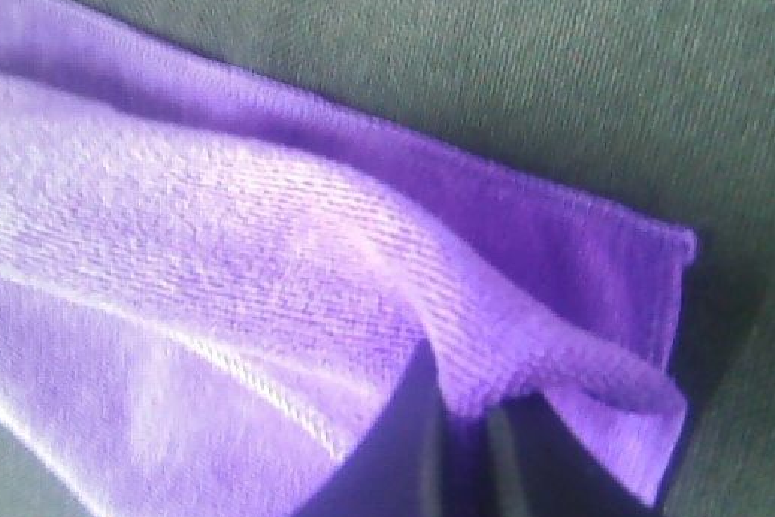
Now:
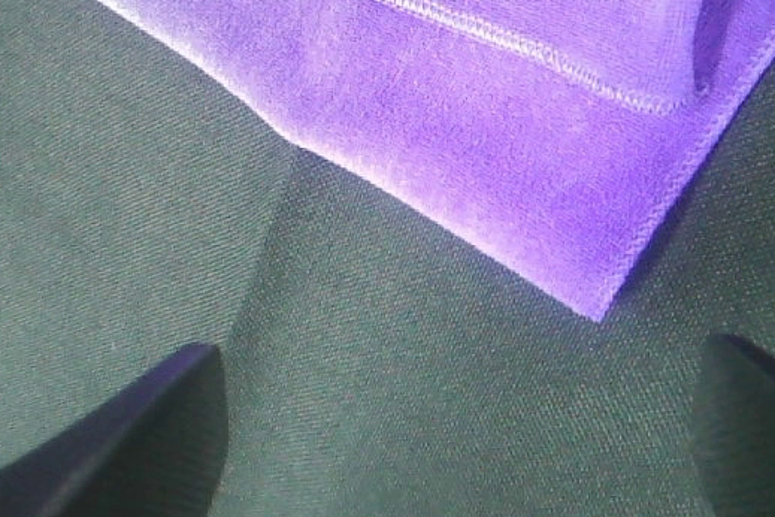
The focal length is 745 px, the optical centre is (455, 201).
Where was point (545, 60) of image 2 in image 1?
hidden
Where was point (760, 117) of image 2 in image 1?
[709, 480]
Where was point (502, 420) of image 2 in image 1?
out of view
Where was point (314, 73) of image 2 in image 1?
[139, 442]
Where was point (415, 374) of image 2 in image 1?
out of view
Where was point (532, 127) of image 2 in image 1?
hidden
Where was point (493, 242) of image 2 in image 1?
out of view
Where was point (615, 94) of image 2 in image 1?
hidden
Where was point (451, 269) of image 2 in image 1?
out of view
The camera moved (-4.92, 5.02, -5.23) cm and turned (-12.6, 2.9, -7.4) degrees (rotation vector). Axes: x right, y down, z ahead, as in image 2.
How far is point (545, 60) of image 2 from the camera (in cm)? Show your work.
Match in image 1: hidden, so can't triangulate
Depth by eye ≈ 22.3 cm
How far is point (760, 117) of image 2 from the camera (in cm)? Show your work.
Match in image 1: (709, 480)
Lens distortion: small
Corrected for the turn = (709, 480) rotated by (12.6, -2.9, 7.4) degrees = (629, 328)
Shift in y = 328 - 117 = 211 px
Pixels from centre = 328 - 201 = 127 px
Depth = (focal length * move down - pixels from centre * move ahead) / shift = (745 * 5.02 - 127 * (-5.23)) / 211 = (3739.9 - (-664.21)) / 211 = 4404.11 / 211 = 20.9 cm
